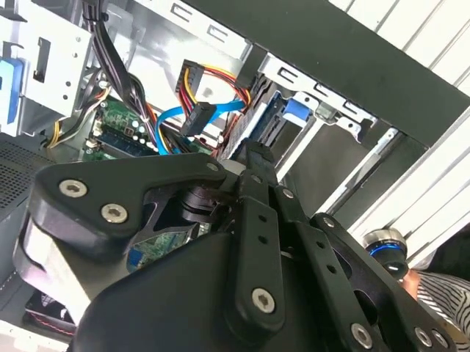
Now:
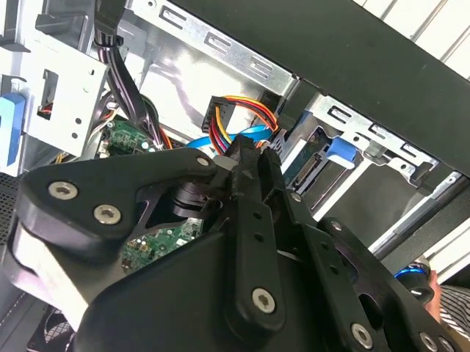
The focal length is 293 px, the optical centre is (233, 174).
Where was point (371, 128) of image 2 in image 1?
[315, 87]
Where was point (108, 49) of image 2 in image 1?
[94, 23]
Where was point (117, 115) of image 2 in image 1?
[109, 95]
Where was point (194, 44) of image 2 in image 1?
[162, 13]
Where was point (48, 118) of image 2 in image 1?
[42, 81]
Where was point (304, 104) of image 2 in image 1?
[257, 66]
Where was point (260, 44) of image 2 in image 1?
[215, 12]
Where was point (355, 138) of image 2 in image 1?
[306, 99]
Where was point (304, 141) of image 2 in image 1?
[265, 105]
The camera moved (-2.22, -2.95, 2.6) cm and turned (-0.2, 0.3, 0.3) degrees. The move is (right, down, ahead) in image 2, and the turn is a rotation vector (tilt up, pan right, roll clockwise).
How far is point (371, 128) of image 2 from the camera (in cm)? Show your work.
Same point in image 1: (315, 87)
Lens distortion: small
With the camera's turn undone = (315, 87) rotated by (0.2, -0.3, -0.3) degrees = (313, 86)
Parallax in x = 313 - 371 = -58 px
Pixels from centre = 313 - 233 = 80 px
Depth = (focal length · move right - pixels from centre · move ahead) / parallax = (293 · (-2.22) - 80 · 2.6) / (-58) = (-650.46 - 208) / (-58) = -858.46 / (-58) = 14.8 cm
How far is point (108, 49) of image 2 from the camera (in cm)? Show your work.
Same point in image 1: (94, 23)
Lens distortion: small
With the camera's turn undone = (94, 23) rotated by (0.2, -0.3, -0.3) degrees = (91, 22)
Parallax in y = 22 - 49 = -27 px
Pixels from centre = 22 - 174 = -152 px
Depth = (focal length · move down - pixels from centre · move ahead) / parallax = (293 · (-2.95) - (-152) · 2.6) / (-27) = (-864.35 - (-395.2)) / (-27) = -469.15 / (-27) = 17.4 cm
